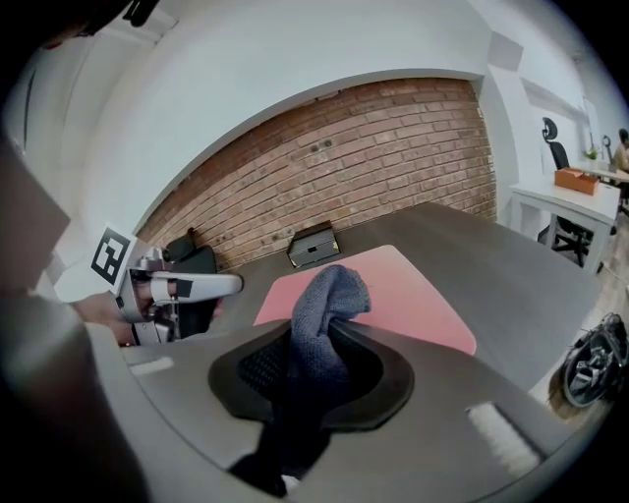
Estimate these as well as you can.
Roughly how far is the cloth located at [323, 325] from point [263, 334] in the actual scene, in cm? about 3.8 centimeters
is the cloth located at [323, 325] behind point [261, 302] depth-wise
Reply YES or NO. NO
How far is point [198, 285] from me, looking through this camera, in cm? about 13.5 centimeters
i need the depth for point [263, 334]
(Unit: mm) about 72 millimeters
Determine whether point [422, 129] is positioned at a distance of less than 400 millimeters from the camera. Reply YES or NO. NO
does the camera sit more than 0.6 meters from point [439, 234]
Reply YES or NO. NO
